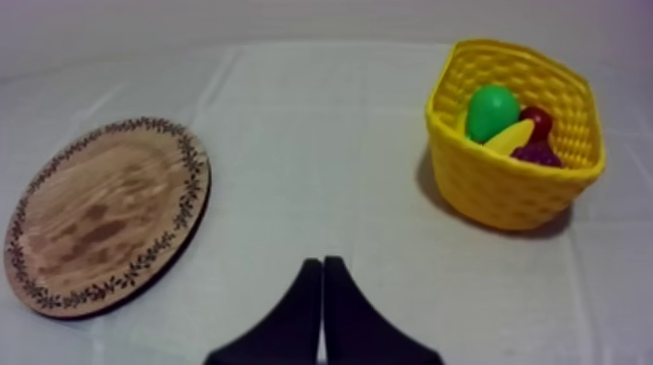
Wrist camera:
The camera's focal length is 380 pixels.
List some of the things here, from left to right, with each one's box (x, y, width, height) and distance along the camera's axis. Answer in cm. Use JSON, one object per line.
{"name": "round wooden board", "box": [4, 117, 206, 201], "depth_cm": 38.1}
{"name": "yellow woven basket", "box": [426, 40, 179, 190], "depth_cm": 31.0}
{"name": "green toy fruit", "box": [466, 85, 54, 59], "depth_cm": 40.1}
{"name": "yellow toy banana", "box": [484, 119, 50, 36], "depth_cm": 38.2}
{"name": "red toy fruit", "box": [511, 142, 52, 26], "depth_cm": 35.2}
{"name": "red toy fruit", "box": [519, 106, 34, 37], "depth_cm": 39.8}

